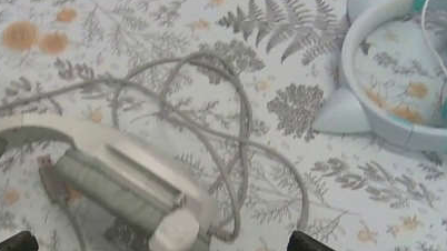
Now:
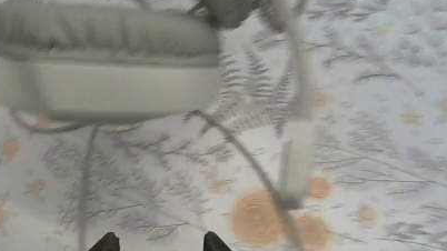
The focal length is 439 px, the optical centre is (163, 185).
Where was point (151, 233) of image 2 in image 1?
out of view
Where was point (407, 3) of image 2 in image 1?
out of view
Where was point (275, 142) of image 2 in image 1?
out of view
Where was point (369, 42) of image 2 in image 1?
out of view
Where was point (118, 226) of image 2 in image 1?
out of view
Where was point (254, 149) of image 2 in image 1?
out of view
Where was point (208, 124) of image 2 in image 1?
out of view
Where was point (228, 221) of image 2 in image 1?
out of view
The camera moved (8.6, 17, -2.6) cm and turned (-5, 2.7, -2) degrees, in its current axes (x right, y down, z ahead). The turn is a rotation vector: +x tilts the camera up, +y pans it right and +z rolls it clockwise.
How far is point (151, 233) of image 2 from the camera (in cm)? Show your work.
Same point in image 1: out of view, so can't triangulate
Depth by eye ≈ 34.6 cm
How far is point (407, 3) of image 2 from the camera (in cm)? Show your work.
Same point in image 1: out of view, so can't triangulate
Depth by eye ≈ 41.1 cm
